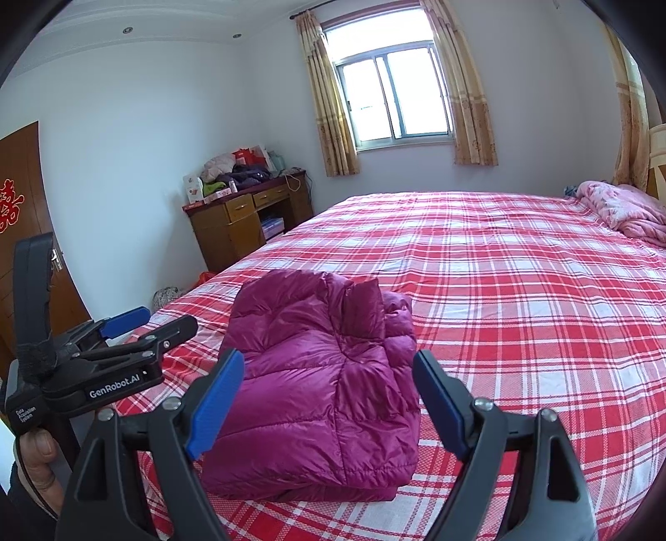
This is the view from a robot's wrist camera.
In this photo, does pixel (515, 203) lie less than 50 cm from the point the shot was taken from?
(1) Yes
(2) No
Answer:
2
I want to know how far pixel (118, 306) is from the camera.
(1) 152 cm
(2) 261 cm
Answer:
1
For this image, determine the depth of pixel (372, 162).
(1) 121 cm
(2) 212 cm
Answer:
2
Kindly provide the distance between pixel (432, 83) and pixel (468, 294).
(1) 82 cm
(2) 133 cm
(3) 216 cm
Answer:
3
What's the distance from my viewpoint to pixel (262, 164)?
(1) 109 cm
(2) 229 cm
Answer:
2
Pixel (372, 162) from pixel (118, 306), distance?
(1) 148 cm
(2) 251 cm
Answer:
2
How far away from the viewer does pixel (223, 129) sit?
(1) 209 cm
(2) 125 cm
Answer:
1
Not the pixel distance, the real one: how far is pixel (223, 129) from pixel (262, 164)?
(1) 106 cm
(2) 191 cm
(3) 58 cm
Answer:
3
